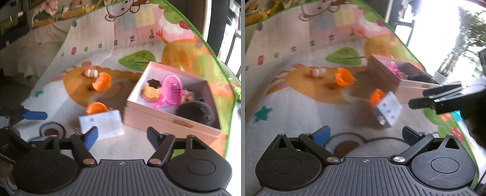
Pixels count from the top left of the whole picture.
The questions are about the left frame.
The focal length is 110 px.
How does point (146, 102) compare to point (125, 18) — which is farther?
point (125, 18)

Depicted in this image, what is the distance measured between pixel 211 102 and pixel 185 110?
0.099 meters

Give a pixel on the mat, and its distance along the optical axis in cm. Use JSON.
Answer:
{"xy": [135, 145], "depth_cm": 20.4}

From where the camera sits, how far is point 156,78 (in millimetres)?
334

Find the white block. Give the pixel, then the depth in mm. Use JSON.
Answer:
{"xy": [104, 125], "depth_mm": 203}

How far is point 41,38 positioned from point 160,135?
6.309ft

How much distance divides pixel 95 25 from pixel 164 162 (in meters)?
0.713

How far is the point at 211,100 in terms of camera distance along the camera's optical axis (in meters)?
0.216

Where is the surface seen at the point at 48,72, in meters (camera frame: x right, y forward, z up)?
(-0.502, 0.625, 0.202)

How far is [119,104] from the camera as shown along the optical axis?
0.278m

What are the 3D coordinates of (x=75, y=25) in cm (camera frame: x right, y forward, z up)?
(-32.4, 59.5, 52.8)

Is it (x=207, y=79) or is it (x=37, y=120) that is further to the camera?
(x=207, y=79)

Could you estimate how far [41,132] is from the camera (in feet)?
0.668

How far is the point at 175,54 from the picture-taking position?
15.15 inches

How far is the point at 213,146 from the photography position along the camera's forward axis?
0.187 metres

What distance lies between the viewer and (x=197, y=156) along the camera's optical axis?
0.051 meters

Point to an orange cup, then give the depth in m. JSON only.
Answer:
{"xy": [96, 107], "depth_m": 0.234}

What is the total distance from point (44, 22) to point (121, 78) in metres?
1.695

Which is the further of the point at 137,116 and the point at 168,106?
the point at 168,106

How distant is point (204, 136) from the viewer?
16.3cm
